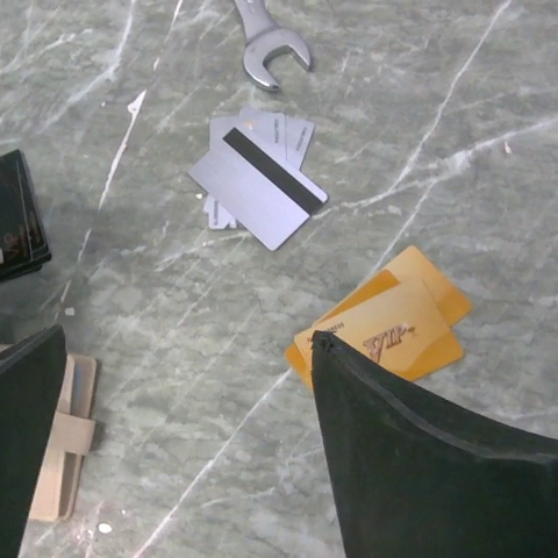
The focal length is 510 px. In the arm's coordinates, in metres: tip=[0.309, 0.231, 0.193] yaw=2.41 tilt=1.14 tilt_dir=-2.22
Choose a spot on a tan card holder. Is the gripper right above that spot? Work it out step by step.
Tan card holder: at (73, 427)
Where the gripper would land: (252, 378)
Error right in the image ≈ -0.114 m
Error up in the image ≈ -0.031 m
Image right, in the arm's axes = (cos(yaw), sin(yaw)) = (cos(2.41), sin(2.41)) = (-0.744, 0.668)
Image up, in the arm's axes = (-sin(yaw), cos(yaw)) = (-0.668, -0.744)
Move = error right · image right + error up · image up = -0.114 · (-0.744, 0.668) + (-0.031) · (-0.668, -0.744) = (0.106, -0.053) m
Target = tip + move = (0.309, 0.231) + (0.106, -0.053) = (0.415, 0.178) m
Distance to move = √(0.106² + (-0.053)²) = 0.119 m
Lined up (within 0.02 m)? 0.119 ≥ 0.02, so no
